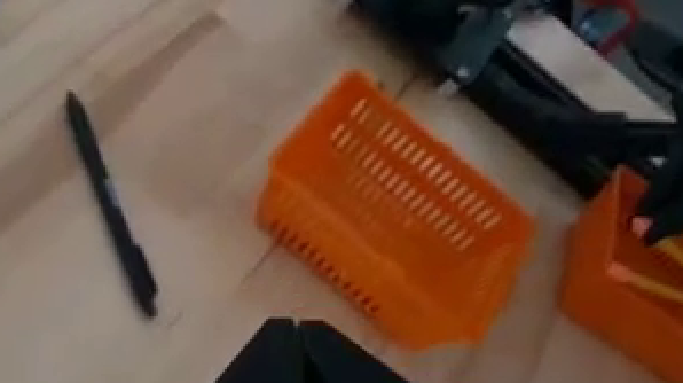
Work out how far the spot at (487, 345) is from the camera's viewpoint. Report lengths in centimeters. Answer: Relative to the camera, the spot at (487, 345) sits at a depth of 49.3 centimeters.
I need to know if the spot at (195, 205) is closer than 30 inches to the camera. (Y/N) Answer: Y
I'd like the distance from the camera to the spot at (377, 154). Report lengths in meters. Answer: The camera sees the spot at (377, 154) at a depth of 0.500 meters.
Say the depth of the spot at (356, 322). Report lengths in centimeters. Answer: Looking through the camera, the spot at (356, 322) is about 44.9 centimeters away.
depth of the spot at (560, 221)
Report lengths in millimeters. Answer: The range from the camera to the spot at (560, 221) is 597 millimeters.
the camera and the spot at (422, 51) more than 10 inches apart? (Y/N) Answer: Y
